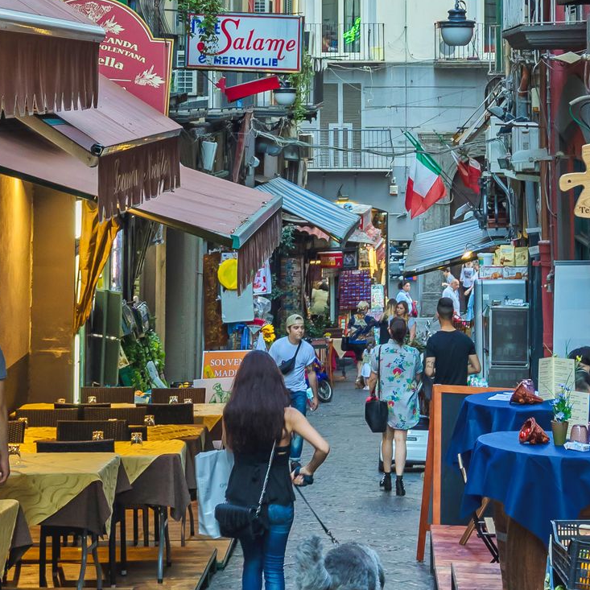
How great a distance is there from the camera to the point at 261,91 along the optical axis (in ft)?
74.0

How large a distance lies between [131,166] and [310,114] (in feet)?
70.1

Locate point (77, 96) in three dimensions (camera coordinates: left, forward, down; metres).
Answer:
(1.01, 7.11, -0.93)

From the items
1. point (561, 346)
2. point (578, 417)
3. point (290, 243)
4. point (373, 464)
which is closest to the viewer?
point (578, 417)

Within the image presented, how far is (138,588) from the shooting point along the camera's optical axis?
10.1 meters

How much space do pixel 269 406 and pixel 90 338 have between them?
32.8ft

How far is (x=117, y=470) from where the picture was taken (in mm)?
9635

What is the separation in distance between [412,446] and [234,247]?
5.12 m

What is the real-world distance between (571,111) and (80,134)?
27.7 ft

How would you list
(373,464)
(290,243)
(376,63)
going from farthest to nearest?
(376,63)
(290,243)
(373,464)

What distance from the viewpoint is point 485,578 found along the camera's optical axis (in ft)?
30.9

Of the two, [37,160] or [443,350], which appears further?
[443,350]

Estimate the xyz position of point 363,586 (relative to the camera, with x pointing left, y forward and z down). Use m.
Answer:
(-0.36, 8.13, 1.54)

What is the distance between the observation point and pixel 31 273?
1735 centimetres

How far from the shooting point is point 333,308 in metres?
36.2

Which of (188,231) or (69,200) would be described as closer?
(188,231)

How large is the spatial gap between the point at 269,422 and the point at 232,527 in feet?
1.99

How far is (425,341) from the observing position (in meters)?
24.9

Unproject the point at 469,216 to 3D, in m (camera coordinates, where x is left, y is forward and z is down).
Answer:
(-4.53, 39.67, -2.05)

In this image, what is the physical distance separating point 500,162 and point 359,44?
14678 millimetres

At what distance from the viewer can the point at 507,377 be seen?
65.2 feet

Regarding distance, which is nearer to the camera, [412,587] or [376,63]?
[412,587]

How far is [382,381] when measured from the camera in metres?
14.9
